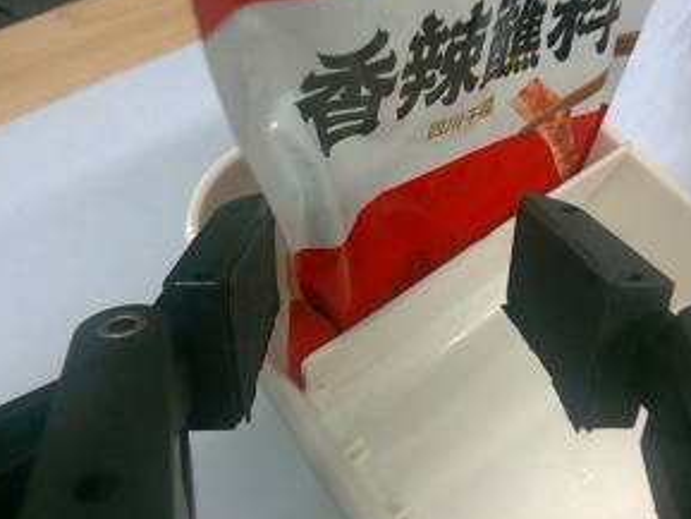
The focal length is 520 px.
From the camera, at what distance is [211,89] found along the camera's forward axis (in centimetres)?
25.6

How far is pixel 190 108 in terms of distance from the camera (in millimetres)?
251

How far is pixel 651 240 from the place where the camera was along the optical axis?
0.586ft

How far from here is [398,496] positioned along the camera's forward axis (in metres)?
0.17

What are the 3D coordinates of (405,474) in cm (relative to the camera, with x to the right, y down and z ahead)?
(2.0, 7.2, 17.3)

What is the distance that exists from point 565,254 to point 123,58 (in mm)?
280

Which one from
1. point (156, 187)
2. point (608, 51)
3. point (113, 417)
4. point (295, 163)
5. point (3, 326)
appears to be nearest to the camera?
point (113, 417)

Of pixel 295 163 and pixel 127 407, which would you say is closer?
pixel 127 407

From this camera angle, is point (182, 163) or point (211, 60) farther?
point (182, 163)

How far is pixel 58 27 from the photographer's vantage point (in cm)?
30.7

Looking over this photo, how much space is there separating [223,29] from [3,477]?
2.70 inches

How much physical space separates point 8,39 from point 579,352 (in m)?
0.35

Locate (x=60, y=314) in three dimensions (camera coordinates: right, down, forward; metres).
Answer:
(-0.113, 0.022, 0.209)

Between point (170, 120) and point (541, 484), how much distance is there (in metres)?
0.22

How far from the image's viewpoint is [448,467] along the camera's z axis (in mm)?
173

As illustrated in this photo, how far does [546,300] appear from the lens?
0.10m

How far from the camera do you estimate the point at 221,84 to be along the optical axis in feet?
0.28

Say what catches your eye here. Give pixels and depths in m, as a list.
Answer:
- tray (527, 450): 0.175 m
- pouch (419, 127): 0.133 m
